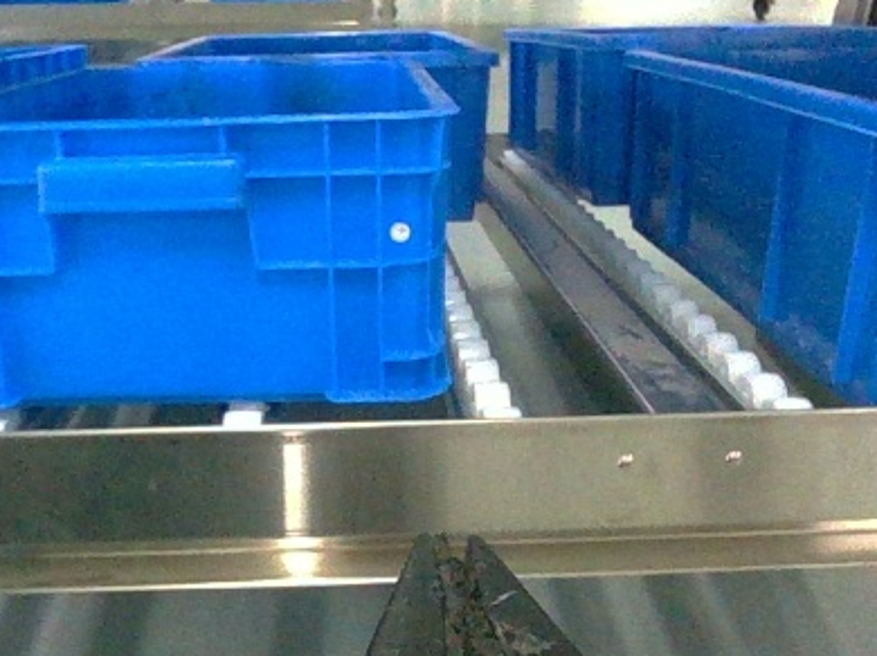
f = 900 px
Input: how much further does the gripper need to advance to be level with the large blue crate at 167,230
Round it.
Output: Approx. 36 cm.
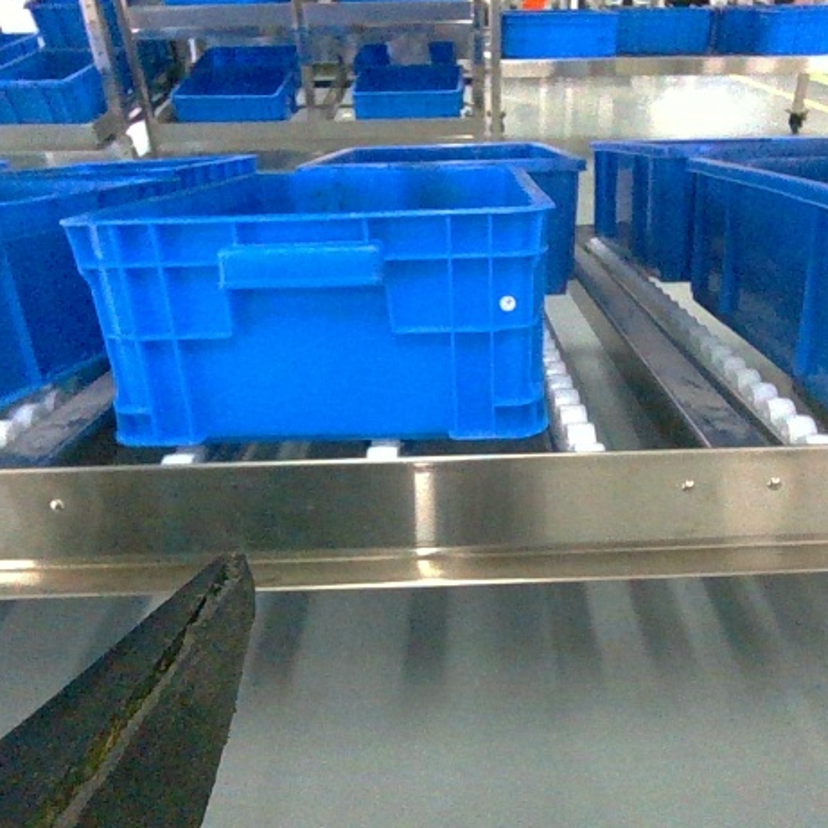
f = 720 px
Input: how much further does the gripper need to advance to be level with the large blue crate at 333,302
Round it.
Output: Approx. 36 cm.
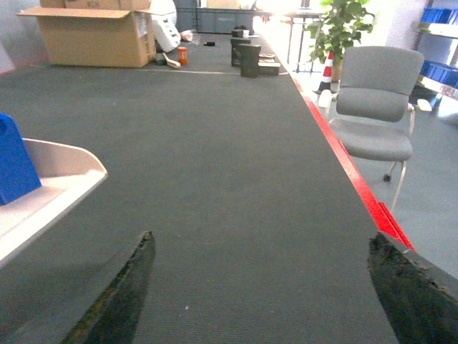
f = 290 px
Input: how much further does the gripper need to advance to be level with the large blue crate at 19,179
Round it.
Output: Approx. 17 cm.
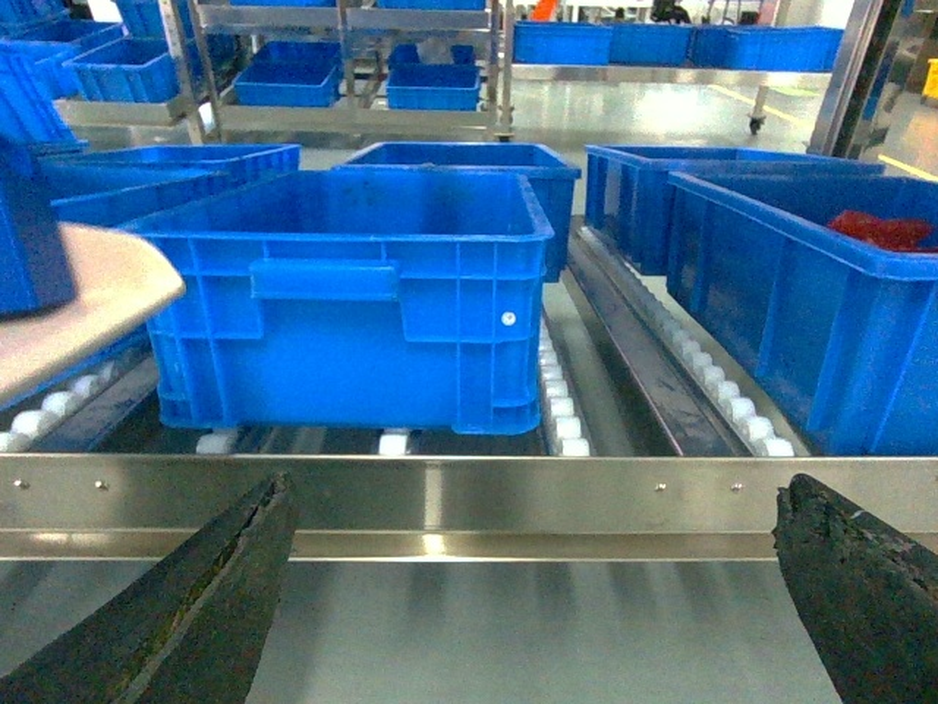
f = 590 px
Input: how much further does the gripper need to advance to be level with the large blue crate at 356,297
Round it.
Output: Approx. 30 cm.
